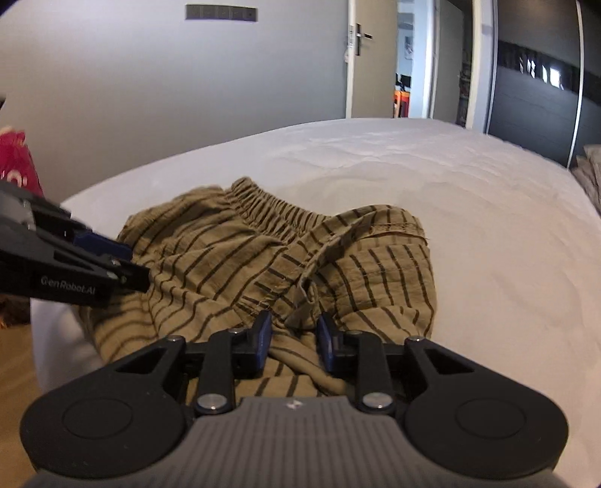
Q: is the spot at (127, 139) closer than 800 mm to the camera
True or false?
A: false
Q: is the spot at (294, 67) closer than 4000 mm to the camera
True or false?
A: true
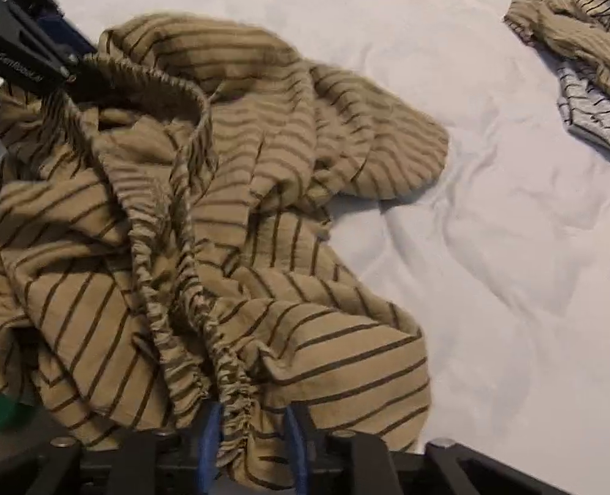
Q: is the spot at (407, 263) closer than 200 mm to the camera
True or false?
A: false
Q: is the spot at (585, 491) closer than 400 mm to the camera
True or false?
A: true
